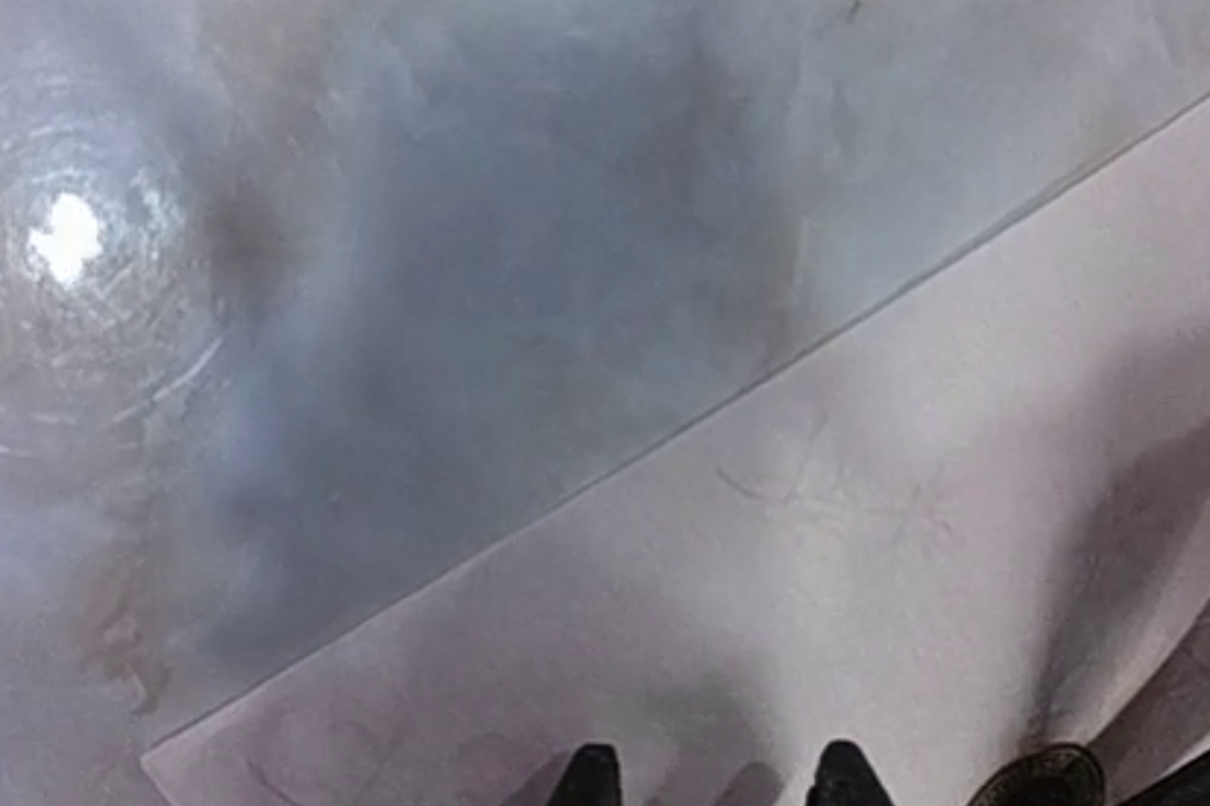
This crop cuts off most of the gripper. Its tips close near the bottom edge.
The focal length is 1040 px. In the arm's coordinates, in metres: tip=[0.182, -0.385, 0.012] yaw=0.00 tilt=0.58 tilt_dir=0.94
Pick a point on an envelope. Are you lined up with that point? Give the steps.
Envelope: pixel (906, 534)
Where the gripper would land: (694, 760)
Offset right in the picture ≈ 0.025 m
Offset up in the picture ≈ 0.022 m
Picture right, in the arm's axes = (cos(yaw), sin(yaw)) = (cos(0.00), sin(0.00)) = (1.000, 0.000)
Picture up, in the arm's axes = (-sin(yaw), cos(yaw)) = (0.000, 1.000)
Move = offset right · picture right + offset up · picture up = 0.025 · (1.000, 0.000) + 0.022 · (0.000, 1.000) = (0.025, 0.022) m
Target = tip + move = (0.182, -0.385) + (0.025, 0.022) = (0.207, -0.363) m
Distance to move = √(0.025² + 0.022²) = 0.033 m
Lined up (within 0.02 m)? 0.033 ≥ 0.02, so no
